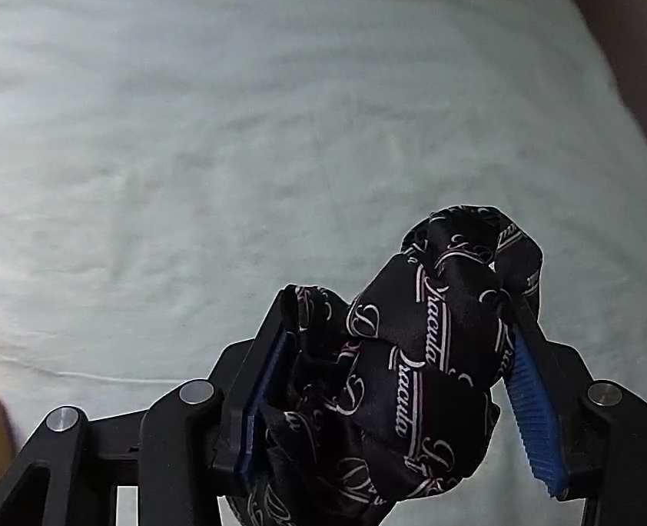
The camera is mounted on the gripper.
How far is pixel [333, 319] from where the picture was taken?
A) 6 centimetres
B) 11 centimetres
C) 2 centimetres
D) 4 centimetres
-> B) 11 centimetres
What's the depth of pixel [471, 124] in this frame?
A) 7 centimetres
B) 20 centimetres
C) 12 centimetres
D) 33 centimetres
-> D) 33 centimetres
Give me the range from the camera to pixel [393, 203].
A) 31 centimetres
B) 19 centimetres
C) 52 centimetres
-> A) 31 centimetres
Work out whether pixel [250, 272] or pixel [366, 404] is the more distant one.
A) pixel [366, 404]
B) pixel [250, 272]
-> B) pixel [250, 272]
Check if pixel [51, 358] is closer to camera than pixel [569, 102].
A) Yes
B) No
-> A) Yes
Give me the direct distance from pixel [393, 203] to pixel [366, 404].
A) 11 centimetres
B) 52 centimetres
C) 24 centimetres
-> C) 24 centimetres
